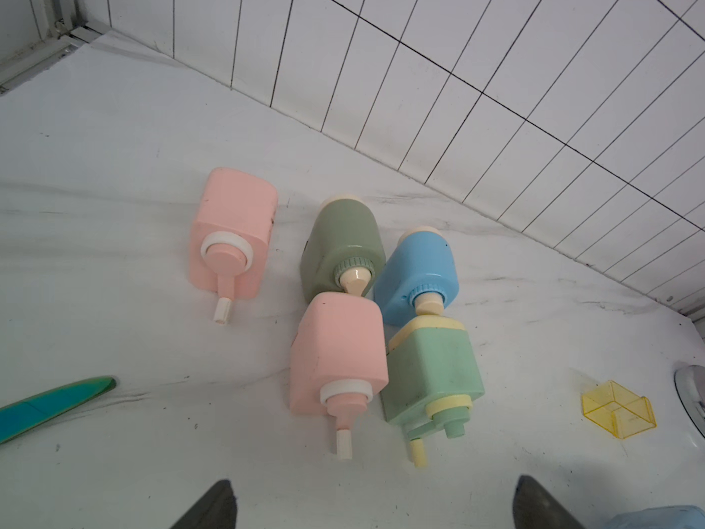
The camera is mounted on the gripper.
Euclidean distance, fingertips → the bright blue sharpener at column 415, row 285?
Roughly 219 mm
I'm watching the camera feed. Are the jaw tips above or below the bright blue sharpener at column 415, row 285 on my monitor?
Below
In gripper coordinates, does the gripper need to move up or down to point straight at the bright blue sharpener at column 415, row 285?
Down
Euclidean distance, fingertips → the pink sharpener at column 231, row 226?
Roughly 193 mm
